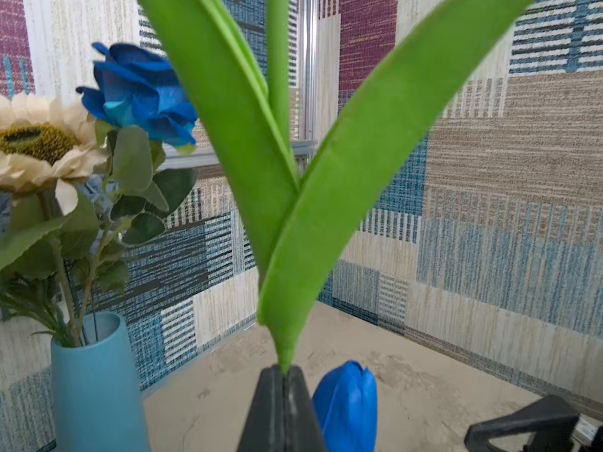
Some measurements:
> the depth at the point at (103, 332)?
372 millimeters
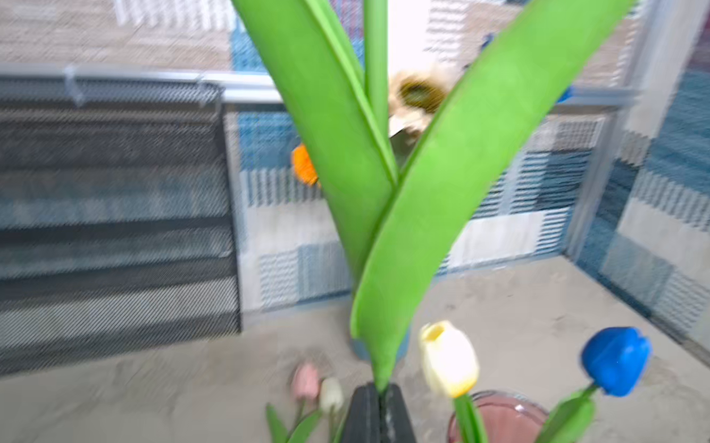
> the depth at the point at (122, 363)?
575 millimeters
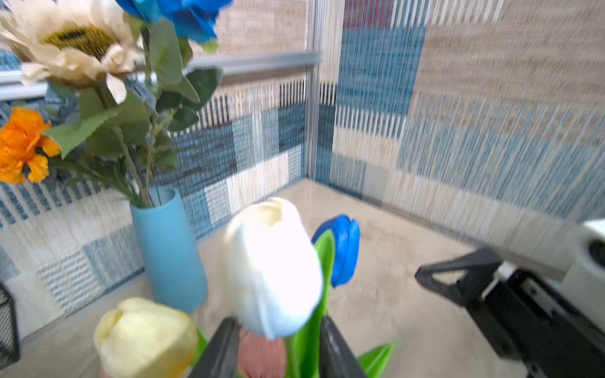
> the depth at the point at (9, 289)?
348 millimeters
